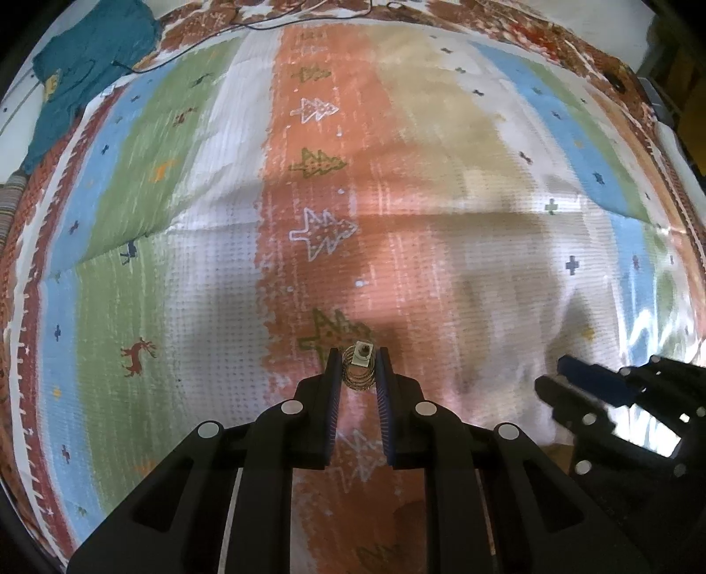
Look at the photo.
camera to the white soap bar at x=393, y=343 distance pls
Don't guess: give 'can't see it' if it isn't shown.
can't see it

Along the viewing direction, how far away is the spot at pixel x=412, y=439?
~2.6 inches

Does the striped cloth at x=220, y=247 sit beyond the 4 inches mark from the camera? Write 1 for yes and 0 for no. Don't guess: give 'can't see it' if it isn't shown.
1

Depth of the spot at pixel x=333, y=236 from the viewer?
~6.6 inches

